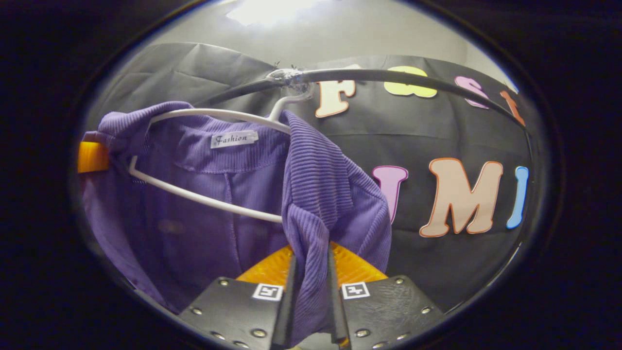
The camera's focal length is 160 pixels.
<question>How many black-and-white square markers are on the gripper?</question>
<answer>Two</answer>
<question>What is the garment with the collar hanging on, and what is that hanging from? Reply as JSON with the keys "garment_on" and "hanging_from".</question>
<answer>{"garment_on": "white hanger", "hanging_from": "dark rod"}</answer>
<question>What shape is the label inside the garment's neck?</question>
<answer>Rectangular</answer>
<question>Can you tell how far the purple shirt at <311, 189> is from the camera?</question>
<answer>about 12.4 cm</answer>
